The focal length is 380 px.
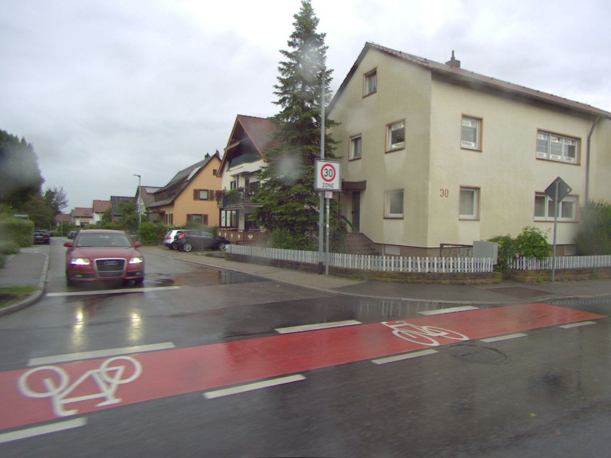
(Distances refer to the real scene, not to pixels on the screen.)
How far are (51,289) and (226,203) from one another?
21.2 metres

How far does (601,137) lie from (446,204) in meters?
11.5

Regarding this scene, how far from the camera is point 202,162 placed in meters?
40.5

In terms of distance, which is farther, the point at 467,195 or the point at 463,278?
the point at 467,195

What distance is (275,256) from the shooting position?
556 inches

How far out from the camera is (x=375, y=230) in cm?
1722

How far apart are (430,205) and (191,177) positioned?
101ft

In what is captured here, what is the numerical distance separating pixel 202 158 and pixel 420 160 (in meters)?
32.5

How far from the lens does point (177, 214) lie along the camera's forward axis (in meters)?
39.5

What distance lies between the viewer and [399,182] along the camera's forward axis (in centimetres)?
1596

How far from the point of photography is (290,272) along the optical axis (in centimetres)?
1155

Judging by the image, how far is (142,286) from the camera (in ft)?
29.8

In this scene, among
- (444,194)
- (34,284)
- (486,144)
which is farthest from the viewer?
(486,144)

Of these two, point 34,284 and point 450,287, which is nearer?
point 34,284

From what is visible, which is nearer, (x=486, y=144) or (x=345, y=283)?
(x=345, y=283)

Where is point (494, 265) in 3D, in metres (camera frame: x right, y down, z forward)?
(6.06, 1.14, 12.19)

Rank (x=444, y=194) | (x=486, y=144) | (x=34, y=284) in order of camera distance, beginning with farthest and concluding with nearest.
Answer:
(x=486, y=144) → (x=444, y=194) → (x=34, y=284)

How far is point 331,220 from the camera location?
56.4 feet

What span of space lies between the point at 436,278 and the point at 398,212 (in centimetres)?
668

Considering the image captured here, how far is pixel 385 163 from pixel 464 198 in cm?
366

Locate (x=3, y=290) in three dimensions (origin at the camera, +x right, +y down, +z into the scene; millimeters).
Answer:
(-5596, 1090, 6845)

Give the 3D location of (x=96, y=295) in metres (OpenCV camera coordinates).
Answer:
(-5.20, 1.60, 9.25)

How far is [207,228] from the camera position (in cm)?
3764
